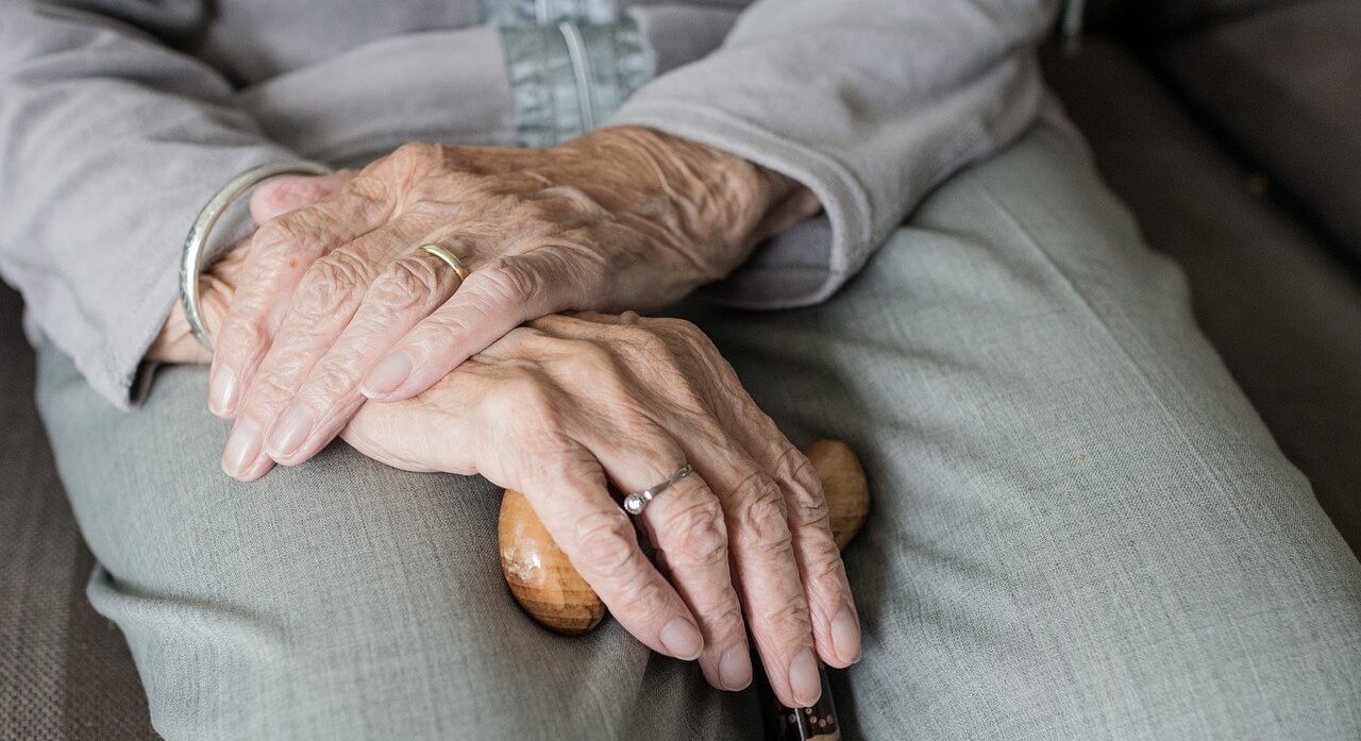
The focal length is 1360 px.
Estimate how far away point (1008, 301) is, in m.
0.53
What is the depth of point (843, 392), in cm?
53.2
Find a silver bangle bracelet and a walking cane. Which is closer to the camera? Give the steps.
Silver bangle bracelet: at (205, 229), depth ≈ 49.1 cm
Walking cane: at (586, 609), depth ≈ 43.1 cm
Comparison: 43.1 < 49.1
Closer to the camera: walking cane
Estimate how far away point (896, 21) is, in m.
0.61
